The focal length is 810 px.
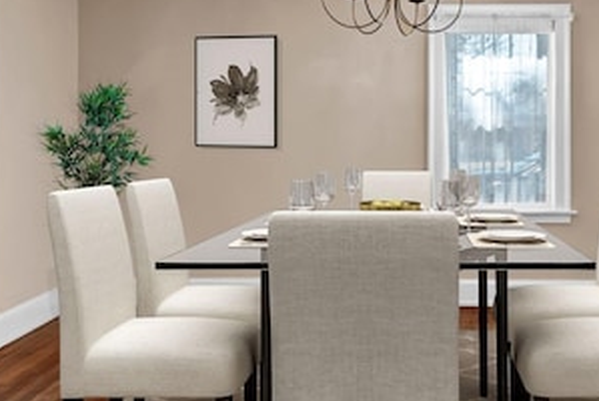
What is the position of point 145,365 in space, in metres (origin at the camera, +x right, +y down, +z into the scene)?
(-0.49, 0.52, 2.75)

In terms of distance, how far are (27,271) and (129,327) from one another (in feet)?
8.05

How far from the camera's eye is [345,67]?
5.55 m

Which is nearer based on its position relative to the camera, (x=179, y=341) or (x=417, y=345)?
(x=417, y=345)

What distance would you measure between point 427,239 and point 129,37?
13.9 feet

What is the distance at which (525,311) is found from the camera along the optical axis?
10.8 feet

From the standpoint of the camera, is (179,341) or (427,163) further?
(427,163)

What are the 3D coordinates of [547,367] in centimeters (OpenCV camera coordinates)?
(81, 54, 263)

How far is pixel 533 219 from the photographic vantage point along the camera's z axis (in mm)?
5417

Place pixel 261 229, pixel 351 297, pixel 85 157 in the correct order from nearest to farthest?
pixel 351 297 → pixel 261 229 → pixel 85 157

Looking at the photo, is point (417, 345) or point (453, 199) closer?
point (417, 345)

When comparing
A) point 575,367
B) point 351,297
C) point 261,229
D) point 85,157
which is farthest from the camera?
point 85,157

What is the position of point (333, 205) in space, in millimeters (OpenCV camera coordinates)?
(239, 29, 5565)

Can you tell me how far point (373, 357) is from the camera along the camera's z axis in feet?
6.92

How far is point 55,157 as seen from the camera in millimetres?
5500

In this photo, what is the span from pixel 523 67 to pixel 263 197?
2.02 metres

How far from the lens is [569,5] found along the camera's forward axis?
17.4ft

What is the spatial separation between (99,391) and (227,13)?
3439mm

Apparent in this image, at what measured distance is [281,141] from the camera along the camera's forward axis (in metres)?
5.67

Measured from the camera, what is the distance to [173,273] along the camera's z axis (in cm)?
373

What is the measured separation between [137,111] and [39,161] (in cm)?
79

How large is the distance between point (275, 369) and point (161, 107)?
3866 mm

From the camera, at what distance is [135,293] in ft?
11.1
